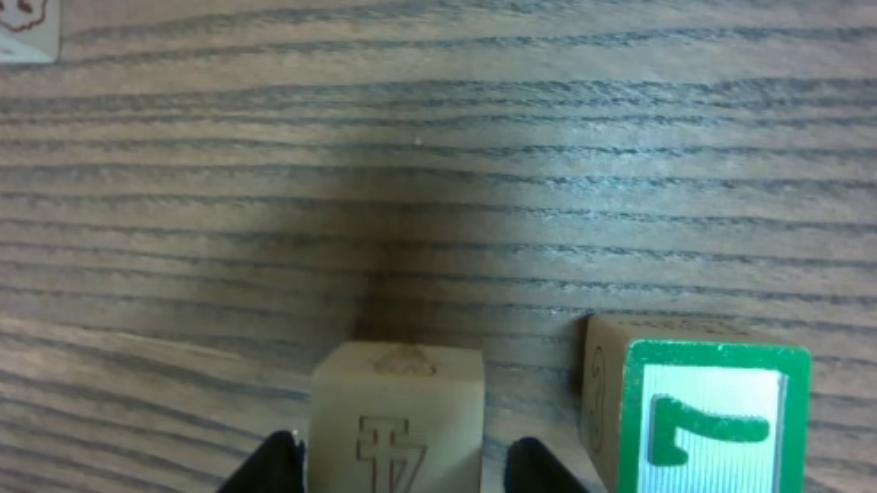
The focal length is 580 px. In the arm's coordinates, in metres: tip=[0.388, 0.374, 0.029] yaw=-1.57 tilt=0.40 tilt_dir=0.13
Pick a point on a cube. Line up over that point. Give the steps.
Cube: at (399, 390)
Going straight down, the gripper lands at: (418, 465)
Error right in the picture ≈ -0.003 m
Error up in the picture ≈ 0.015 m
Picture right, in the arm's axes = (cos(yaw), sin(yaw)) = (cos(-1.57), sin(-1.57)) = (0.001, -1.000)
Picture up, in the arm's axes = (-sin(yaw), cos(yaw)) = (1.000, 0.001)
Move = error right · picture right + error up · picture up = -0.003 · (0.001, -1.000) + 0.015 · (1.000, 0.001) = (0.015, 0.003) m
New position = tip + move = (0.388, 0.374) + (0.015, 0.003) = (0.403, 0.377) m
Length of the move = √(0.015² + 0.003²) = 0.015 m
Lined up before moving (within 0.02 m)? 0.015 < 0.02, so yes
